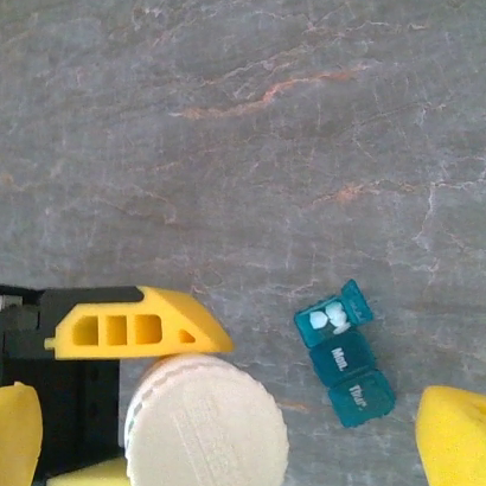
Hooking the teal pill box at (345, 371) and towing it rightward across the picture would take it which way, toward the centre or away from the centre?
A: toward the centre
B: away from the centre
B: away from the centre
With the camera held level facing north, which way from centre lies the teal pill box at (345, 371), west or east?
A: west
B: east
B: east
